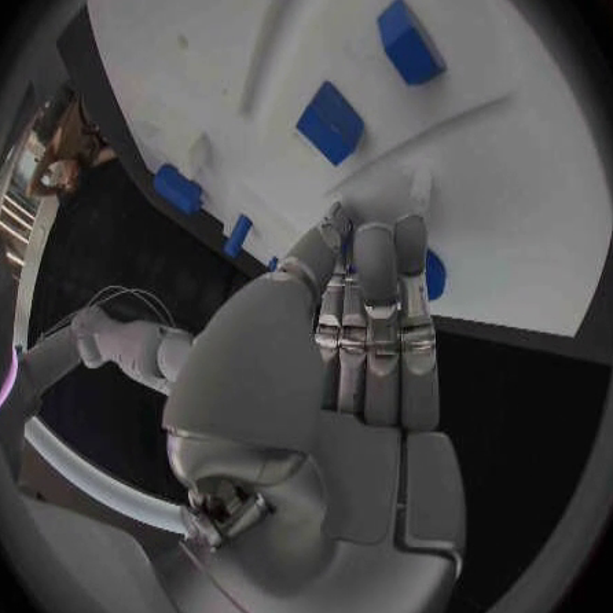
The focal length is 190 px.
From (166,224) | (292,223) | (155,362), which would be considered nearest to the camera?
(292,223)

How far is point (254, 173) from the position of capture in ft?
0.444

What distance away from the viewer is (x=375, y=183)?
0.308 feet

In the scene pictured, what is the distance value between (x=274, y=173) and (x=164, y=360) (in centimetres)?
30.4

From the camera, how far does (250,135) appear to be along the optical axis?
100 mm

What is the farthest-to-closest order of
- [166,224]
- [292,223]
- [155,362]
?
[166,224]
[155,362]
[292,223]

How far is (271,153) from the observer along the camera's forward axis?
0.347 ft

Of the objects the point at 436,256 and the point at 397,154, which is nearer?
the point at 397,154

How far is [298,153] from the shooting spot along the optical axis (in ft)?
0.316

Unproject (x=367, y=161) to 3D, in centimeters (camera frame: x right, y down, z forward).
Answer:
(2.9, -5.4, 7.5)

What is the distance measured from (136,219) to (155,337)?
0.558 meters

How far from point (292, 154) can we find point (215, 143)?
2.91 inches

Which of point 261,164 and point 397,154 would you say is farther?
point 261,164

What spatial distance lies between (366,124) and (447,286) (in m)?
0.127

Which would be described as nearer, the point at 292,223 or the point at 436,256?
the point at 436,256

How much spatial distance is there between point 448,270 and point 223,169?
0.669 ft

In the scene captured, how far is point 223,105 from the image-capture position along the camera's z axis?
8.2cm

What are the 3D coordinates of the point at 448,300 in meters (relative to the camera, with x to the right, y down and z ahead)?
(0.132, -0.004, 0.145)

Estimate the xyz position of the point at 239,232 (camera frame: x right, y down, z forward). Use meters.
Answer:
(-0.069, -0.061, 0.182)

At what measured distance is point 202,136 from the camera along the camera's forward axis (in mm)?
109

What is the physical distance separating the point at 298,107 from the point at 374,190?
5.6cm

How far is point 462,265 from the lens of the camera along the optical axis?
0.339 ft

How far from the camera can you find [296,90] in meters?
0.060
